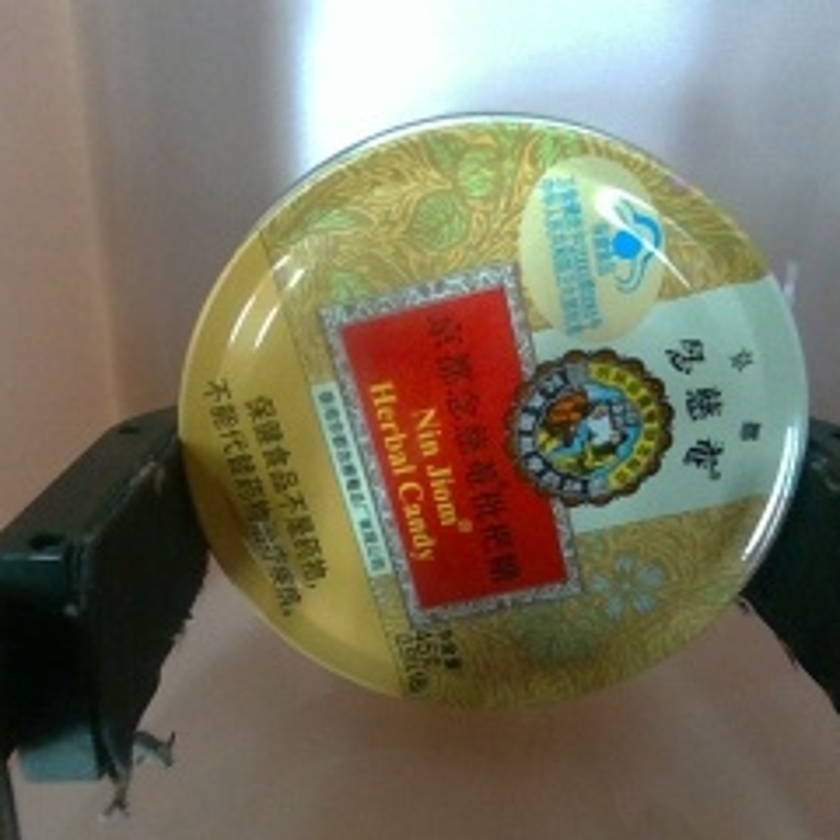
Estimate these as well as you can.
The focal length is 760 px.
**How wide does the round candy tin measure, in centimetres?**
6.5 cm, roughly.

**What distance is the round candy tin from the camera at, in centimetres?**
It's about 8.0 cm away.

